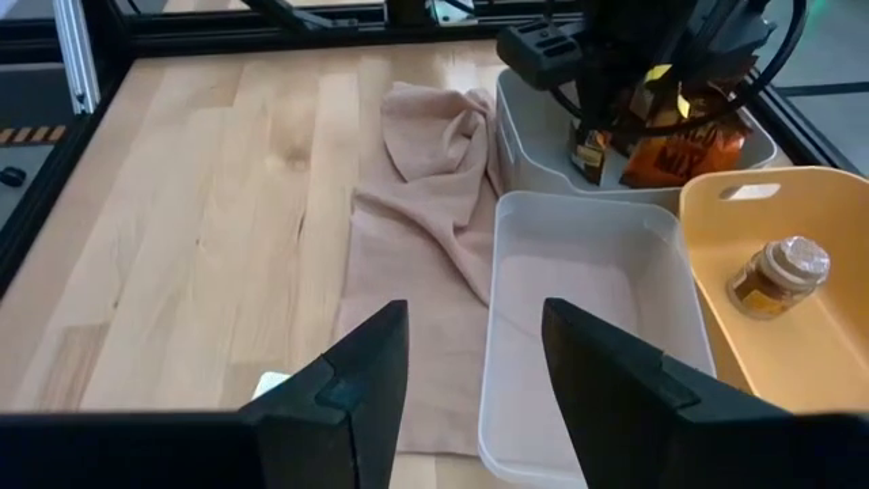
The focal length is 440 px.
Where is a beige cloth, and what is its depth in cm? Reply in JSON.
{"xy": [422, 231], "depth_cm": 37.3}
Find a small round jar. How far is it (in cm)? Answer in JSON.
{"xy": [777, 276], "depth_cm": 30.0}
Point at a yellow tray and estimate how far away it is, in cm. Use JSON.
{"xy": [828, 204], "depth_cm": 32.7}
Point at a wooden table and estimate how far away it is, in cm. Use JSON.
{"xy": [192, 204], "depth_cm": 40.0}
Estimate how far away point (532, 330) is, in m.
0.323
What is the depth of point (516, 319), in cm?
32.8
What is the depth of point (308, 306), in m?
0.338
